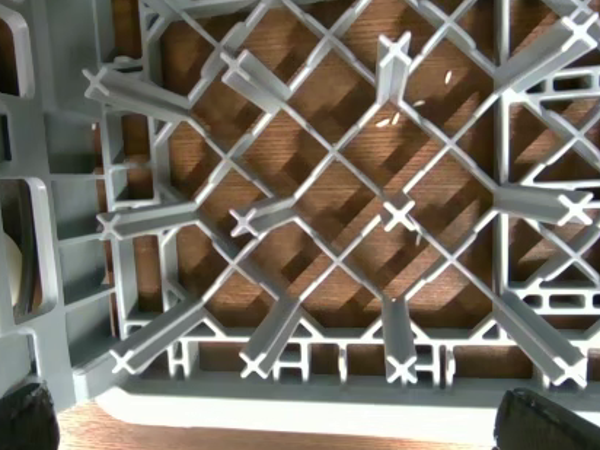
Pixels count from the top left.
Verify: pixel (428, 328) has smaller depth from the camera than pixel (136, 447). Yes
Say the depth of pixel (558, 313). Approx. 23 cm
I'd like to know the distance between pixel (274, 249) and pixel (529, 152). Approx. 14 cm
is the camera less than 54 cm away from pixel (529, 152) Yes
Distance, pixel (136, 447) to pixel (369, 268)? Approx. 19 cm
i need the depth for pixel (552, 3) Approx. 22 cm
